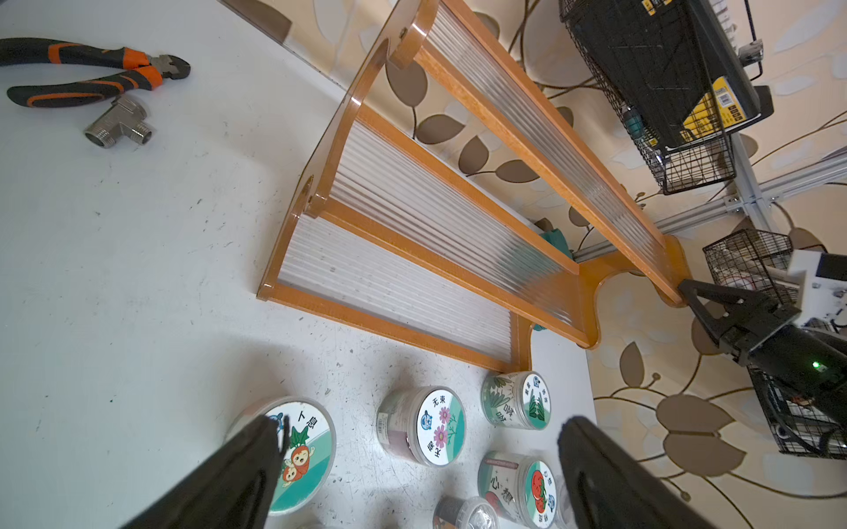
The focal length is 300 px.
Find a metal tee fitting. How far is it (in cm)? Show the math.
Location: (118, 123)
Opposite edges: (103, 147), (144, 108)
Span in pixels = sqrt((144 - 103)^2 + (147 - 108)^2) = 57 px
Physical span ≈ 5.5 cm
Distance = focal length * physical span / span in pixels = 300 * 5.5 / 57 = 28.9 cm
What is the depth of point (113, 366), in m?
0.262
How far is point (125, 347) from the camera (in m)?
0.270
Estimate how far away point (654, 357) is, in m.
0.762
